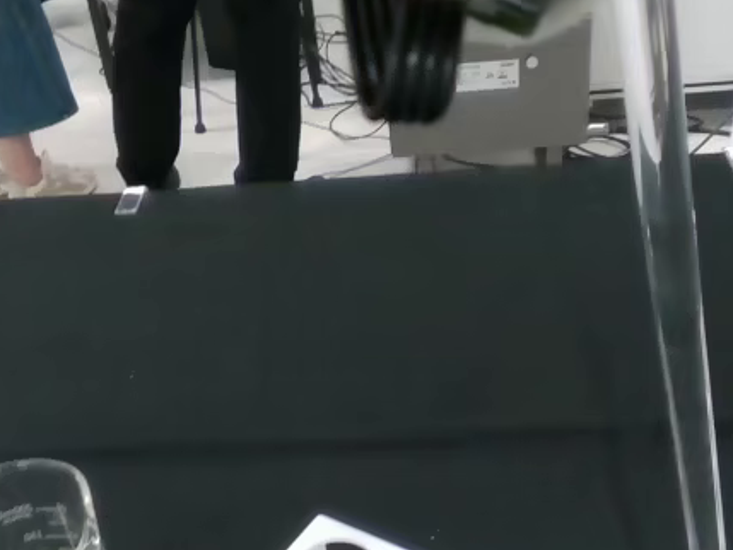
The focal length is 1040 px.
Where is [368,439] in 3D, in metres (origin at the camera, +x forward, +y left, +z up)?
(0.600, -0.001, -0.095)

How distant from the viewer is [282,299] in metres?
0.734

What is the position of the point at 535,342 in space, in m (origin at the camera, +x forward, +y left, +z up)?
(0.668, -0.108, -0.043)

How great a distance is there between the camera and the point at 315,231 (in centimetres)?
81.4

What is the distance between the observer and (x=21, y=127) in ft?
7.536

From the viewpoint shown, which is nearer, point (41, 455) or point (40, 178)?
point (41, 455)

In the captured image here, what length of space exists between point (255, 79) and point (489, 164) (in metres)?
0.608

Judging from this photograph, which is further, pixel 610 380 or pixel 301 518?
pixel 610 380

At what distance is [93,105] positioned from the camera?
3035 mm

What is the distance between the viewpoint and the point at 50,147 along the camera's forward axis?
2800 mm

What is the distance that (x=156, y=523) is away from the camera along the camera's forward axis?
0.554m

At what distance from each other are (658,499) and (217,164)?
220.8 centimetres

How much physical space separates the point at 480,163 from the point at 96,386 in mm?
1859

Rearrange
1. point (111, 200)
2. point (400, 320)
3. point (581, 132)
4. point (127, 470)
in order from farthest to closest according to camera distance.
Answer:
1. point (581, 132)
2. point (111, 200)
3. point (400, 320)
4. point (127, 470)

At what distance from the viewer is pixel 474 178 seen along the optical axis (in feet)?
2.862

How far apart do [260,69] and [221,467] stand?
1628 millimetres

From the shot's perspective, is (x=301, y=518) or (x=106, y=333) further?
(x=106, y=333)

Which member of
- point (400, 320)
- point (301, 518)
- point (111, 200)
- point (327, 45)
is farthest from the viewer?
point (327, 45)

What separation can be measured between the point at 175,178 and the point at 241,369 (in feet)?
6.120

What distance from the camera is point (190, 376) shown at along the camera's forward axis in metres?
0.664

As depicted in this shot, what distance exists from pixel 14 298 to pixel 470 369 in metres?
0.343

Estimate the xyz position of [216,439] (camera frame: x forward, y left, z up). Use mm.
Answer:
(609, 88, -97)

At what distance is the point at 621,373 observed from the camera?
2.082 feet
